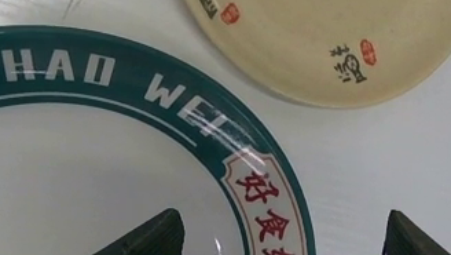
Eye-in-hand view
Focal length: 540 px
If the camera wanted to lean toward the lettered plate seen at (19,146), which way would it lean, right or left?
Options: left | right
left

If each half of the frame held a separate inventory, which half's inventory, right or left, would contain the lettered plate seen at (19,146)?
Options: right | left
left

